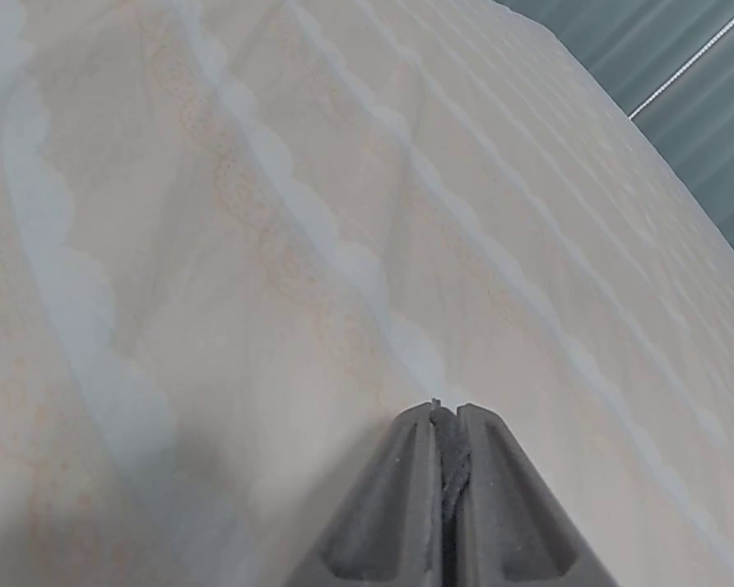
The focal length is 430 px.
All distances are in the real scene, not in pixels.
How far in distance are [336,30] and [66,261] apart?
196 mm

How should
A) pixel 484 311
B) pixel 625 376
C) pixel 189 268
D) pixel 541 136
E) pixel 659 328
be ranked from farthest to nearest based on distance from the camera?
pixel 541 136
pixel 659 328
pixel 625 376
pixel 484 311
pixel 189 268

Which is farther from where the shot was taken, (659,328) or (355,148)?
(659,328)

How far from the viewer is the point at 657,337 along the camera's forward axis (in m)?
0.236

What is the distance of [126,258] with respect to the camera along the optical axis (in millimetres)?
99

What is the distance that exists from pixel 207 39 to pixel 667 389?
292 mm

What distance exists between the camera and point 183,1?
152 mm

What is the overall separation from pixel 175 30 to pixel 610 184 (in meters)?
0.387

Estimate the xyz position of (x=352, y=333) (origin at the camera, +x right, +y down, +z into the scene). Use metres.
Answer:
(-0.004, 0.011, 0.124)

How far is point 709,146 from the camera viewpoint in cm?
90.2

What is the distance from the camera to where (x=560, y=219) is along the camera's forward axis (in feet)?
0.803

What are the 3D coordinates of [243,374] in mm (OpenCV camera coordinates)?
(-29, 19, 102)

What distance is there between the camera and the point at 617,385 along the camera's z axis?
0.601 feet

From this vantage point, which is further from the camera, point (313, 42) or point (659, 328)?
point (659, 328)

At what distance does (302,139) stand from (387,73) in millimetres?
101

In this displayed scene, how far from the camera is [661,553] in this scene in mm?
139

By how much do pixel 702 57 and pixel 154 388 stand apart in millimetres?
1352

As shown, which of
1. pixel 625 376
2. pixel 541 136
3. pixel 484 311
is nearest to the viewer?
pixel 484 311

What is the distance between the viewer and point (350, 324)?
12.5 centimetres

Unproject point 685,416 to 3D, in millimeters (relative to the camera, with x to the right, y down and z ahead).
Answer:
(177, 81, 205)

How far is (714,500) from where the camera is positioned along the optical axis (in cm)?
17.8

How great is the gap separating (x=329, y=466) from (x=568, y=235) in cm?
20.4
